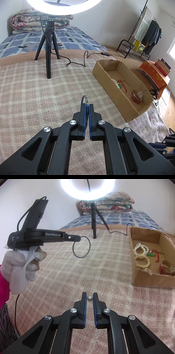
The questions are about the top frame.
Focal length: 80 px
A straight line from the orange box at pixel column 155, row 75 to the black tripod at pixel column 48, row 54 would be 67.5 inches long.
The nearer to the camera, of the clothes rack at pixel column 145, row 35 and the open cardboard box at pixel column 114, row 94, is the open cardboard box.
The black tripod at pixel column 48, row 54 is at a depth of 9.5 inches.
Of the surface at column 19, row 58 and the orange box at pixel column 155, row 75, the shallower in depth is the surface at column 19, row 58.
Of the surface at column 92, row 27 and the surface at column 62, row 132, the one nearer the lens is the surface at column 62, row 132.
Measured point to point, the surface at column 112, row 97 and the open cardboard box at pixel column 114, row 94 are 0.7 inches apart.
